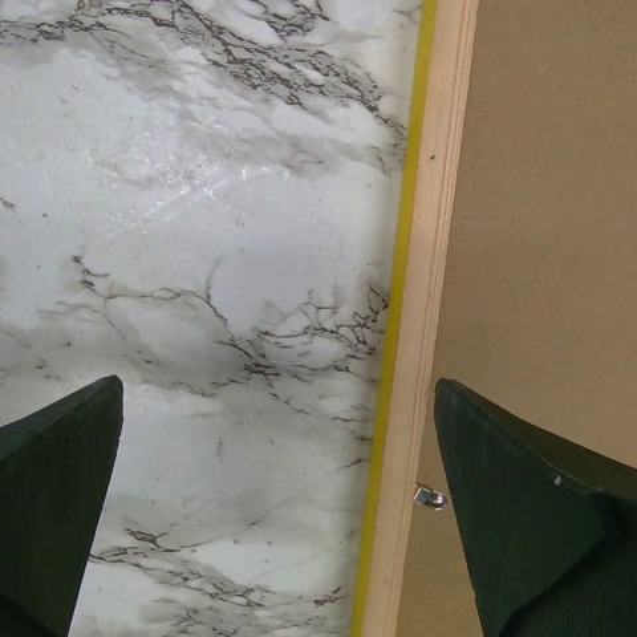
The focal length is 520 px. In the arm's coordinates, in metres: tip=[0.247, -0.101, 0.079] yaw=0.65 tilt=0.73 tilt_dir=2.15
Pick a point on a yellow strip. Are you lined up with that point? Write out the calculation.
Yellow strip: pixel (427, 32)
Spot straight below the gripper: (275, 346)
Gap right in the image ≈ 0.057 m
Gap up in the image ≈ 0.119 m
Image right, in the arm's axes = (cos(yaw), sin(yaw)) = (cos(0.65), sin(0.65)) = (0.796, 0.605)
Image up, in the arm's axes = (-sin(yaw), cos(yaw)) = (-0.605, 0.796)
Move = gap right × image right + gap up × image up = 0.057 × (0.796, 0.605) + 0.119 × (-0.605, 0.796) = (-0.027, 0.129) m
New position = tip + move = (0.247, -0.101) + (-0.027, 0.129) = (0.220, 0.028) m
Distance to move = √((-0.027)² + 0.129²) = 0.132 m
Lined up (within 0.02 m)? 0.132 ≥ 0.02, so no
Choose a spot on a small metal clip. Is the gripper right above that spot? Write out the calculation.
Small metal clip: pixel (427, 498)
Spot straight below the gripper: (275, 346)
Gap right in the image ≈ 0.064 m
Gap up in the image ≈ -0.064 m
Image right, in the arm's axes = (cos(yaw), sin(yaw)) = (cos(0.65), sin(0.65)) = (0.796, 0.605)
Image up, in the arm's axes = (-sin(yaw), cos(yaw)) = (-0.605, 0.796)
Move = gap right × image right + gap up × image up = 0.064 × (0.796, 0.605) + (-0.064) × (-0.605, 0.796) = (0.090, -0.012) m
New position = tip + move = (0.247, -0.101) + (0.090, -0.012) = (0.337, -0.113) m
Distance to move = √(0.090² + (-0.012)²) = 0.091 m
Lined up (within 0.02 m)? 0.091 ≥ 0.02, so no
